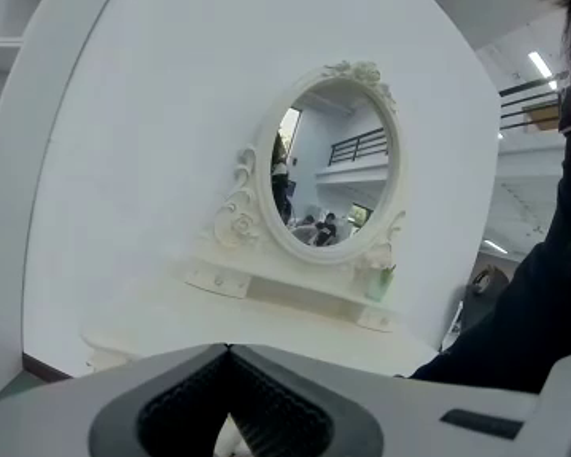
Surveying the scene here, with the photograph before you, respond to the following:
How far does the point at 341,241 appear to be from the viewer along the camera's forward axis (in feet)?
2.623

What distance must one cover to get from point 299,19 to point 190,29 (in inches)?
14.38

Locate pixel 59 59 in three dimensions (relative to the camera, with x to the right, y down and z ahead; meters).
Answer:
(-0.651, -0.523, 0.431)

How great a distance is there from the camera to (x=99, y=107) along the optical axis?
0.566 meters

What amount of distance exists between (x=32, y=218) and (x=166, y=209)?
20.19 inches

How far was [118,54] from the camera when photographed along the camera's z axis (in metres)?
0.554

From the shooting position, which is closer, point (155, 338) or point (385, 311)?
point (155, 338)

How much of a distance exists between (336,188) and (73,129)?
2.906 feet

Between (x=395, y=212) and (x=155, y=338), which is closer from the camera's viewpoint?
(x=155, y=338)

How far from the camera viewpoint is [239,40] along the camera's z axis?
0.636 meters

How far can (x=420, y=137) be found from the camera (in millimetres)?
816

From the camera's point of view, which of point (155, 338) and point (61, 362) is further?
point (61, 362)

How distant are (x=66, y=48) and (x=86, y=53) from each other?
93mm

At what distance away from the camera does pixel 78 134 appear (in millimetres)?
560

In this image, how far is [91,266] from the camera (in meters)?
0.621

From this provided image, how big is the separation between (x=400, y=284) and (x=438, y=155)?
49.7 cm

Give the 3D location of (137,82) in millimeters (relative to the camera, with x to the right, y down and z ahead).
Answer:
(-442, -464, 585)

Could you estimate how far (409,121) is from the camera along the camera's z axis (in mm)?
797

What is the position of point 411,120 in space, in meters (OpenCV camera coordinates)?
(0.459, -0.379, 0.799)

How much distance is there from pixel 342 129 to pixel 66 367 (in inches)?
53.49

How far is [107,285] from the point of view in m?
0.639
